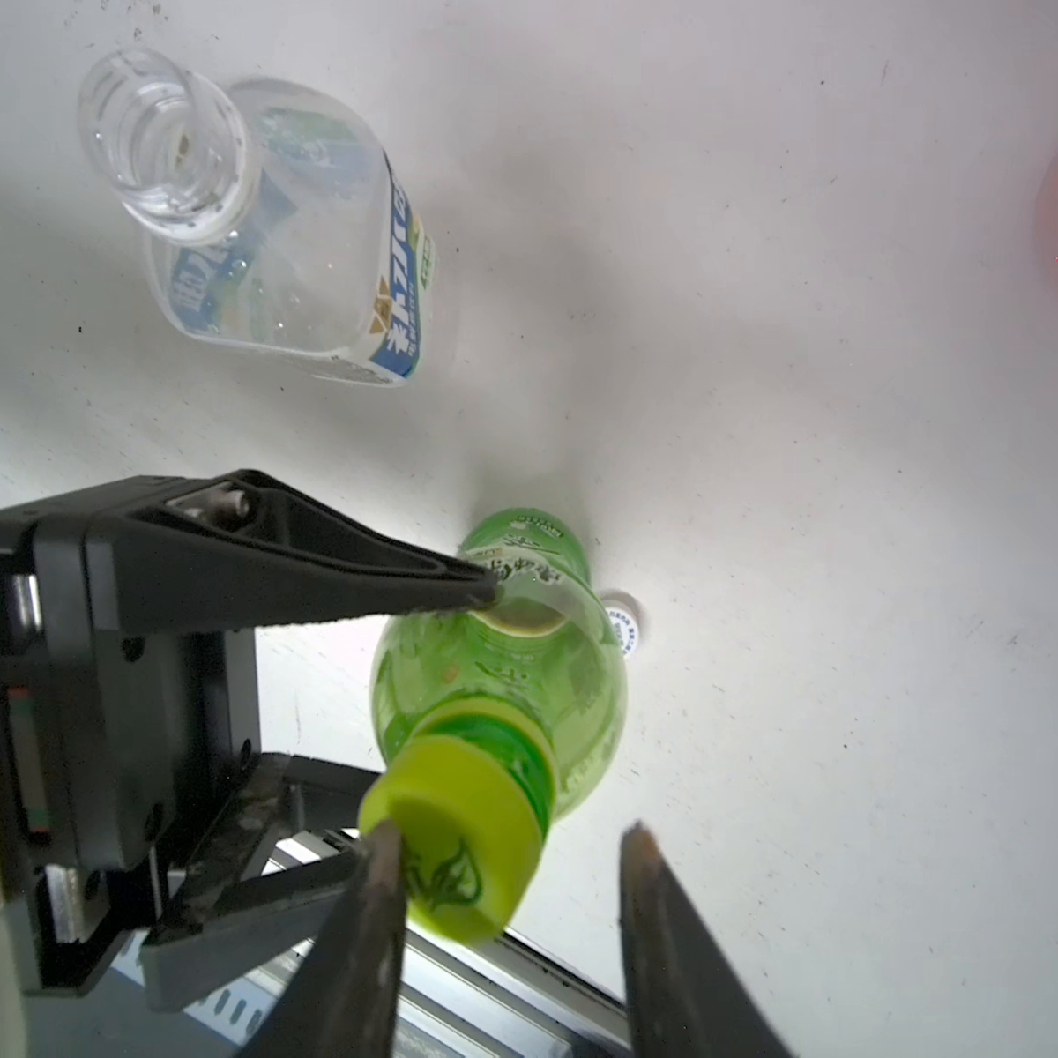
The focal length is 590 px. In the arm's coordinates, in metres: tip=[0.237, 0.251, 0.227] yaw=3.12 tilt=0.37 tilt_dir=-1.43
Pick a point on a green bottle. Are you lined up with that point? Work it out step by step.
Green bottle: pixel (467, 677)
Spot straight below the gripper: (510, 864)
Error right in the image ~ -0.012 m
Error up in the image ~ 0.014 m
Image right, in the arm's axes = (cos(yaw), sin(yaw)) = (cos(3.12), sin(3.12)) = (-1.000, 0.022)
Image up, in the arm's axes = (-sin(yaw), cos(yaw)) = (-0.022, -1.000)
Move = error right * image right + error up * image up = -0.012 * (-1.000, 0.022) + 0.014 * (-0.022, -1.000) = (0.012, -0.014) m
Goal = tip + move = (0.237, 0.251) + (0.012, -0.014) = (0.249, 0.237) m
Length of the move = sqrt(0.012**2 + (-0.014)**2) = 0.018 m
Lined up (within 0.02 m)? 0.018 < 0.02, so yes
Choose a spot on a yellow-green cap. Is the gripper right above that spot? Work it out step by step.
Yellow-green cap: pixel (461, 813)
Spot straight below the gripper: (510, 864)
Error right in the image ~ -0.008 m
Error up in the image ~ 0.008 m
Image right, in the arm's axes = (cos(yaw), sin(yaw)) = (cos(3.12), sin(3.12)) = (-1.000, 0.022)
Image up, in the arm's axes = (-sin(yaw), cos(yaw)) = (-0.022, -1.000)
Move = error right * image right + error up * image up = -0.008 * (-1.000, 0.022) + 0.008 * (-0.022, -1.000) = (0.008, -0.008) m
Goal = tip + move = (0.237, 0.251) + (0.008, -0.008) = (0.245, 0.243) m
Length of the move = sqrt(0.008**2 + (-0.008)**2) = 0.011 m
Lined up (within 0.02 m)? 0.011 < 0.02, so yes
